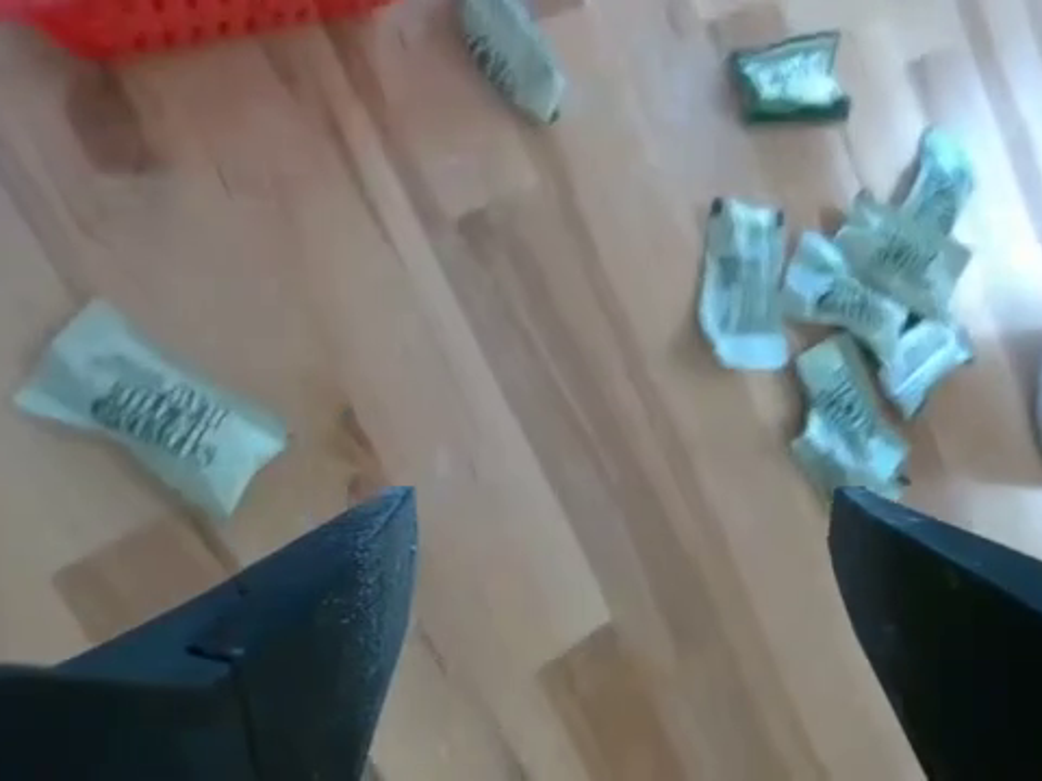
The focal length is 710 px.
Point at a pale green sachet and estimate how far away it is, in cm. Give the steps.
Pixel: (109, 387)
Endpoints: (50, 346), (250, 480)
Span in the image = sqrt((250 - 50)**2 + (480 - 346)**2) = 241 px
Actual span ~ 6.1 cm
Depth = focal length * actual span / span in the image = 710 * 6.1 / 241 = 18.0 cm
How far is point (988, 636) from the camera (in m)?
0.072
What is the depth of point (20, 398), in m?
0.181
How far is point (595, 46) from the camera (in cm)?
24.4
